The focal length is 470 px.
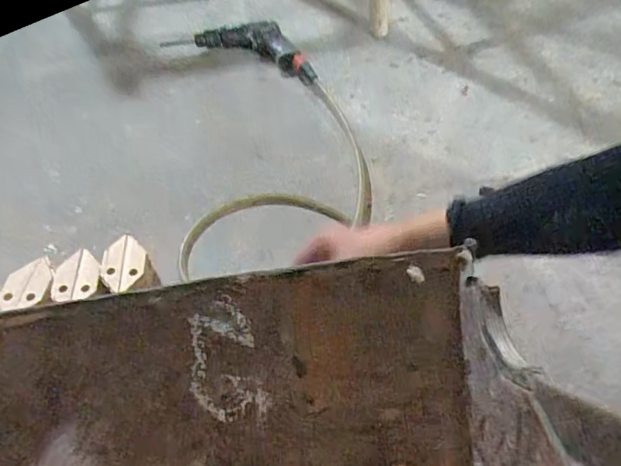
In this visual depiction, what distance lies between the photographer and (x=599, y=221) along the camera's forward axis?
36.8cm

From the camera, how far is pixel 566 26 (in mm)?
1066

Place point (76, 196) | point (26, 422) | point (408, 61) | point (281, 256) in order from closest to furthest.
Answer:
point (26, 422) → point (281, 256) → point (76, 196) → point (408, 61)

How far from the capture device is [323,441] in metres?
0.393

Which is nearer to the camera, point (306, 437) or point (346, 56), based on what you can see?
point (306, 437)

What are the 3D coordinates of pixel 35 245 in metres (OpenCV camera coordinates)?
(-0.373, 0.016, 0.640)

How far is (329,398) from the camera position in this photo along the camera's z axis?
0.382 m

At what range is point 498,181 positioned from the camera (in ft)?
2.336

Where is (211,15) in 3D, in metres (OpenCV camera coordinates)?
(-0.230, -0.506, 1.098)

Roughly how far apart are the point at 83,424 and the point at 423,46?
0.857 meters

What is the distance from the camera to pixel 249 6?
111.8 centimetres

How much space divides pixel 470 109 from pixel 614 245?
505 mm

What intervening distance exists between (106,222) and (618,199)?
0.601 m

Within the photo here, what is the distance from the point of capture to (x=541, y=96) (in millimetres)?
859

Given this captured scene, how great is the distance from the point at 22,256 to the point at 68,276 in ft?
0.424

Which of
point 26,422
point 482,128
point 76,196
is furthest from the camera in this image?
point 482,128

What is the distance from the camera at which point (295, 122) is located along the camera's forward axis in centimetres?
81.7

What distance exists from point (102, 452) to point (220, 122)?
0.515m

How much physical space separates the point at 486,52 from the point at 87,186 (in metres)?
0.784

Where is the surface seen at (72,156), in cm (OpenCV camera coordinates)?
(-37.1, -11.9, 73.4)

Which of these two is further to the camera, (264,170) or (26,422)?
(264,170)

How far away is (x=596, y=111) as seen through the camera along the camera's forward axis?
2.733ft

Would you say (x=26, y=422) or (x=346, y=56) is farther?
(x=346, y=56)
